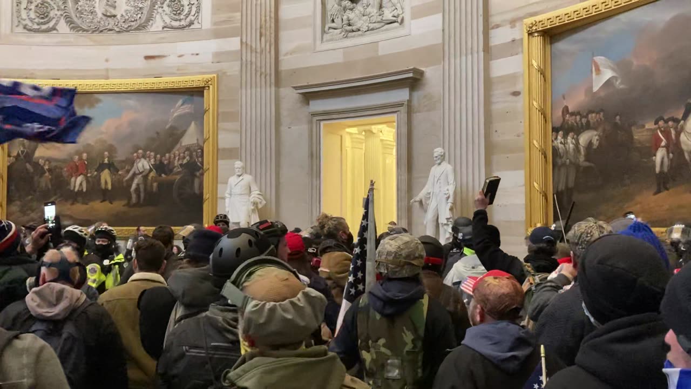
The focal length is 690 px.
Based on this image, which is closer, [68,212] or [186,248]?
[186,248]

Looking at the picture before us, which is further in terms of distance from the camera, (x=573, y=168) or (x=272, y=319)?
(x=573, y=168)

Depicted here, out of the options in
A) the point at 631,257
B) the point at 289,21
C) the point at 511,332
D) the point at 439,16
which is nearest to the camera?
the point at 631,257

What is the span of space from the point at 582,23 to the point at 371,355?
1003 cm

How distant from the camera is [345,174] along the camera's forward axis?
1714 cm

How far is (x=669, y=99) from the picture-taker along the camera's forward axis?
10383 millimetres

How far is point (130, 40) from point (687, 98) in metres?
13.7

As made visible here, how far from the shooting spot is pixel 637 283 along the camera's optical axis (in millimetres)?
1985

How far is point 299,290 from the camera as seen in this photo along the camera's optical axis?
8.07 ft

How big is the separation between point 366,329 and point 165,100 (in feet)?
50.5

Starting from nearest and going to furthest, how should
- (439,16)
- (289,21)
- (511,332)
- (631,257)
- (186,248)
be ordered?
(631,257), (511,332), (186,248), (439,16), (289,21)

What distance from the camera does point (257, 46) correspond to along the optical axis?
55.8ft

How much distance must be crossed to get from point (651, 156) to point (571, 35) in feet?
9.28

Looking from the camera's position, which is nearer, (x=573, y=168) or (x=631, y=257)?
(x=631, y=257)

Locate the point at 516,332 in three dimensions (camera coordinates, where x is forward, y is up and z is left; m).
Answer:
(2.83, -0.57, -0.70)

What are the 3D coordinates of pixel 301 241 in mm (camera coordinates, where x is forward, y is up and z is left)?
(5324, -367, 341)

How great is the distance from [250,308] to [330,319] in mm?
2606

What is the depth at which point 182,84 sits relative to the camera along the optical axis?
17453 mm

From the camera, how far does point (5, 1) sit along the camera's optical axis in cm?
1853

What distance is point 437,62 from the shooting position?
1448cm

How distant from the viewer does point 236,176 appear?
53.5ft

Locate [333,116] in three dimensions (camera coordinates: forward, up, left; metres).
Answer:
(16.06, 1.83, 0.27)

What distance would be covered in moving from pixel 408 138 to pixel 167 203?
6630 mm
